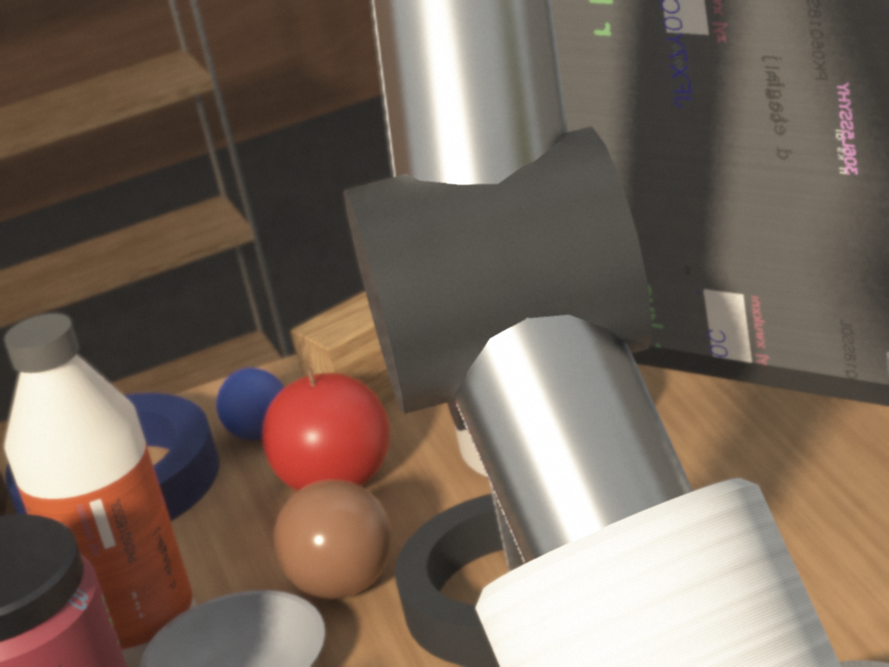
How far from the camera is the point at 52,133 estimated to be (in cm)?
274.3

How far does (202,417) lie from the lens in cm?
107.6

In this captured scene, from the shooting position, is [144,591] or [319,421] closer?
[144,591]

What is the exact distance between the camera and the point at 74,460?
0.87m

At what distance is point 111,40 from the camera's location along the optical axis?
3730 millimetres

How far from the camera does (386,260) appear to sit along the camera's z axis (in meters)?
0.45

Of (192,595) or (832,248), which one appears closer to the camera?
(832,248)

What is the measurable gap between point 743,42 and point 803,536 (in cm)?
26.7

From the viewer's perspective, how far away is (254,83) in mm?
3873

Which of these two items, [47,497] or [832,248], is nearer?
[832,248]

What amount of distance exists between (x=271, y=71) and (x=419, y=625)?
10.074ft

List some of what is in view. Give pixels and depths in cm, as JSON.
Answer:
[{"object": "ball", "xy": [246, 401], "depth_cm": 106.6}]

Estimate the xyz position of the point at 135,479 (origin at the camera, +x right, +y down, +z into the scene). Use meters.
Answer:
(-0.140, 0.066, 0.892)

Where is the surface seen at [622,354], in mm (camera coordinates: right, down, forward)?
(42, 5, 462)

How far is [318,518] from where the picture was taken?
917 mm

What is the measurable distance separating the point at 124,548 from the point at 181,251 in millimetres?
2031

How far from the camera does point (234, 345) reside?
3139 millimetres

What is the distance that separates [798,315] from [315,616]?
263mm
